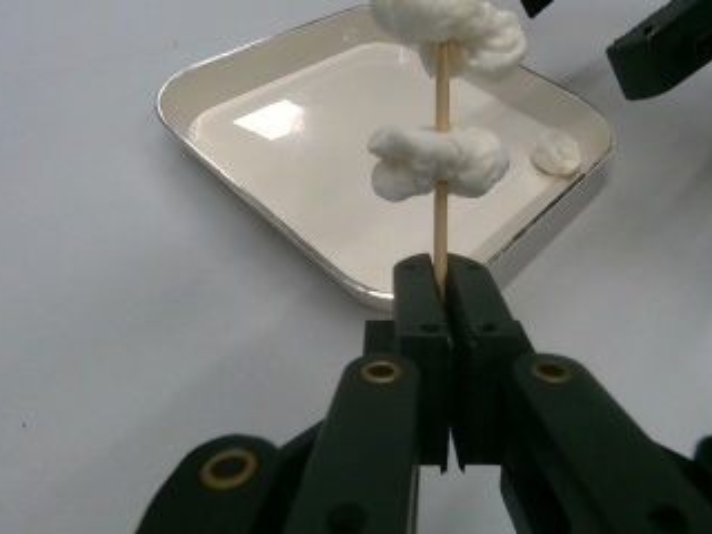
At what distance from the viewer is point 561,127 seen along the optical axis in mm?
221

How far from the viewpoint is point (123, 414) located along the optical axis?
136mm

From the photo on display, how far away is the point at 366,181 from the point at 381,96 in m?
0.060

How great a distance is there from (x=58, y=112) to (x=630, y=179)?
25.3cm

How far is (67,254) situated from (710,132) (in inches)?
11.72

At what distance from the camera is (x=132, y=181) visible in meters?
0.191

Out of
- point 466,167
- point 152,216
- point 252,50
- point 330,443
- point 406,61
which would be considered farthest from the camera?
point 406,61

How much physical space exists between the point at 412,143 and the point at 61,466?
0.119 metres

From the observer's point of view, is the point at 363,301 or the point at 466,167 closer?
the point at 466,167

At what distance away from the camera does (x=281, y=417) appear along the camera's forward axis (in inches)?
5.41

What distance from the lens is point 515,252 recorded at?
180 millimetres

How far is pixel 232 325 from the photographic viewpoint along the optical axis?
0.154 metres

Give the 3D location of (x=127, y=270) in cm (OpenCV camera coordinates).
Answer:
(-7.6, 0.1, 16.5)

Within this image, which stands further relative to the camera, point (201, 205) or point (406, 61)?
point (406, 61)

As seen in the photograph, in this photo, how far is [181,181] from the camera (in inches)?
7.58

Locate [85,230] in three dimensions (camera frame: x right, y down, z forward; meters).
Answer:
(-0.095, -0.013, 0.175)

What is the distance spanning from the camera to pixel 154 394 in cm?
14.0
